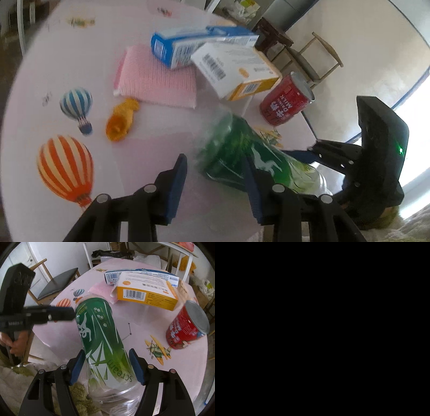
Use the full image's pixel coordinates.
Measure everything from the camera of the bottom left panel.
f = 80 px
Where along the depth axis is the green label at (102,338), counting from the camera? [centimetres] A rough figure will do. 9 cm
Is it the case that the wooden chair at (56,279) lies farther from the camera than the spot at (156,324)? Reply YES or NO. YES
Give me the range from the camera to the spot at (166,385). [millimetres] 49 mm
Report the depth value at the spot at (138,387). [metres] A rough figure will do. 0.11 m
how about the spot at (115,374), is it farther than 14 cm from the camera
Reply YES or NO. NO
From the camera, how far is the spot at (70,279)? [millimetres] 510 mm
